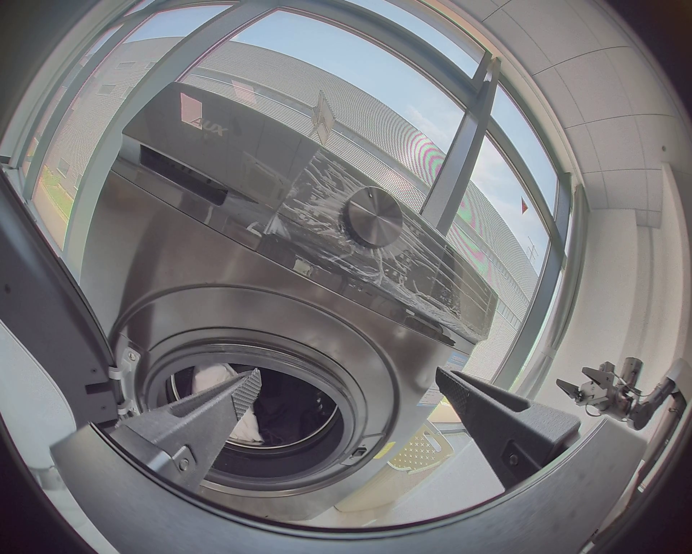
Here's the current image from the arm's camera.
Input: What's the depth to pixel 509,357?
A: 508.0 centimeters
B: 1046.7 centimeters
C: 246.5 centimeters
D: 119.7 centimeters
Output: D: 119.7 centimeters
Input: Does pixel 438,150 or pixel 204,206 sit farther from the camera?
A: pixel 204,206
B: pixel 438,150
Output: B: pixel 438,150
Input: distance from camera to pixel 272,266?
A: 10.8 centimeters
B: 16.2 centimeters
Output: B: 16.2 centimeters
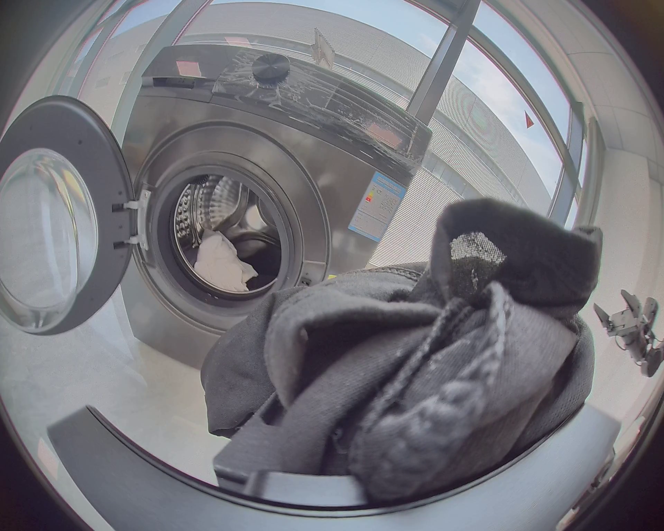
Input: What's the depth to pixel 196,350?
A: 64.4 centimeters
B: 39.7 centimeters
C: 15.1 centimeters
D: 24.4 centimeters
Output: B: 39.7 centimeters
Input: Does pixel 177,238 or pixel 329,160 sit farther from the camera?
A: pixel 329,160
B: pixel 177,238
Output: B: pixel 177,238
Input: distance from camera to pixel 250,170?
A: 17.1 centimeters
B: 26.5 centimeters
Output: B: 26.5 centimeters
